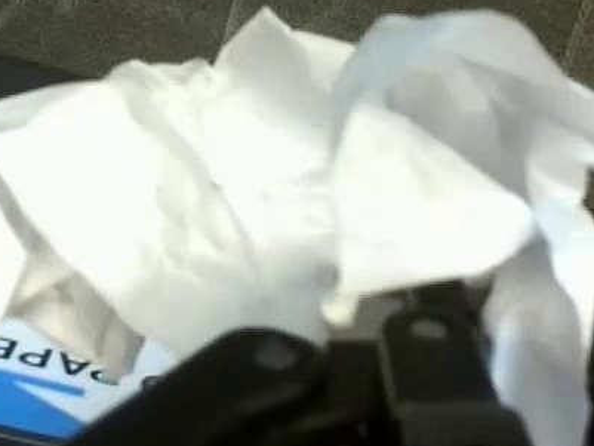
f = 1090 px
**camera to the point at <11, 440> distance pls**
0.370 metres.

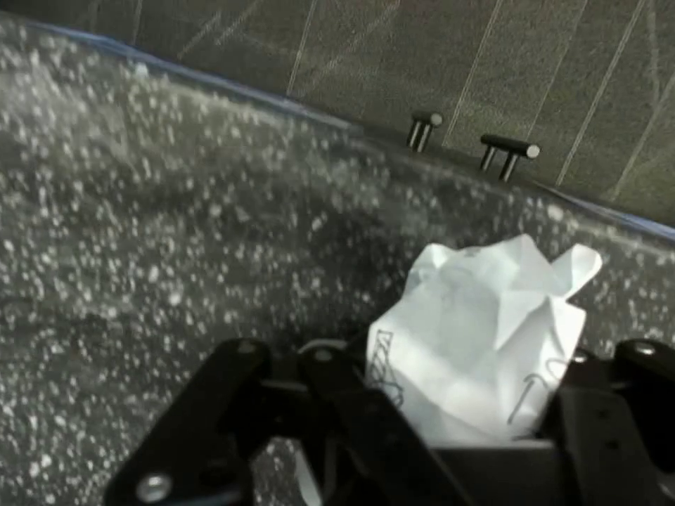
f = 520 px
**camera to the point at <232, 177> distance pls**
0.152 metres.

